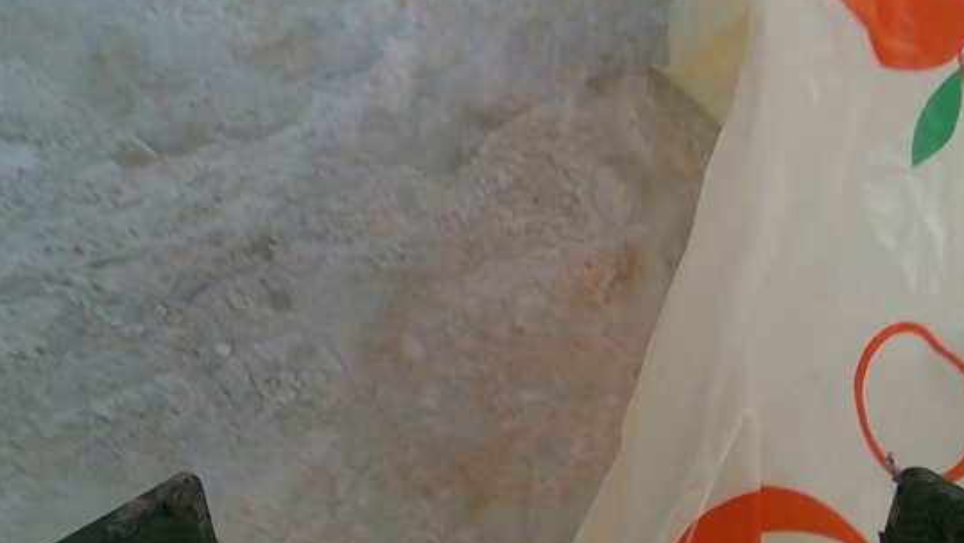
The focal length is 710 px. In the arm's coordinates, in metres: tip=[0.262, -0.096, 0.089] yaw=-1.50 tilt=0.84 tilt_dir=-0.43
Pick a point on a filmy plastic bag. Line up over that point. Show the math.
Filmy plastic bag: pixel (893, 284)
Spot straight below the gripper: (383, 480)
Gap right in the picture ≈ 0.082 m
Gap up in the picture ≈ 0.040 m
Picture right, in the arm's axes = (cos(yaw), sin(yaw)) = (cos(-1.50), sin(-1.50)) = (0.071, -0.997)
Picture up, in the arm's axes = (-sin(yaw), cos(yaw)) = (0.997, 0.071)
Move = gap right * picture right + gap up * picture up = 0.082 * (0.071, -0.997) + 0.040 * (0.997, 0.071) = (0.046, -0.079) m
Goal = tip + move = (0.262, -0.096) + (0.046, -0.079) = (0.308, -0.175) m
Length of the move = sqrt(0.046^2 + (-0.079)^2) = 0.091 m
Lined up to begin with (within 0.02 m)? 0.091 >= 0.02, so no
